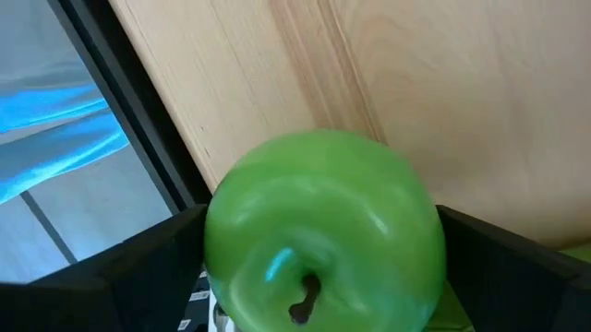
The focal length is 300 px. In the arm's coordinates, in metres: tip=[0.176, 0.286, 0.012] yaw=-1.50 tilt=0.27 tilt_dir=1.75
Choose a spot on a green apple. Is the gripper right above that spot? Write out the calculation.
Green apple: pixel (319, 231)
Spot straight below the gripper: (322, 214)
Gap right in the picture ≈ 0.005 m
Gap up in the picture ≈ 0.015 m, after correcting for the viewing angle (in raw pixels, the point is below the landing spot)
Picture right, in the arm's axes = (cos(yaw), sin(yaw)) = (cos(-1.50), sin(-1.50)) = (0.071, -0.997)
Picture up, in the arm's axes = (-sin(yaw), cos(yaw)) = (0.997, 0.071)
Move = gap right × picture right + gap up × picture up = 0.005 × (0.071, -0.997) + 0.015 × (0.997, 0.071) = (0.015, -0.004) m
Goal = tip + move = (0.176, 0.286) + (0.015, -0.004) = (0.191, 0.282) m
Length of the move = √(0.015² + (-0.004)²) = 0.016 m
Lined up (within 0.02 m)? 0.016 < 0.02, so yes
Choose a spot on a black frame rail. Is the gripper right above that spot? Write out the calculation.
Black frame rail: pixel (139, 121)
Spot straight below the gripper: (322, 214)
Gap right in the picture ≈ -0.087 m
Gap up in the picture ≈ 0.026 m
Picture right, in the arm's axes = (cos(yaw), sin(yaw)) = (cos(-1.50), sin(-1.50)) = (0.071, -0.997)
Picture up, in the arm's axes = (-sin(yaw), cos(yaw)) = (0.997, 0.071)
Move = gap right × picture right + gap up × picture up = -0.087 × (0.071, -0.997) + 0.026 × (0.997, 0.071) = (0.020, 0.089) m
Goal = tip + move = (0.176, 0.286) + (0.020, 0.089) = (0.196, 0.375) m
Length of the move = √(0.020² + 0.089²) = 0.091 m
Lined up (within 0.02 m)? 0.091 ≥ 0.02, so no
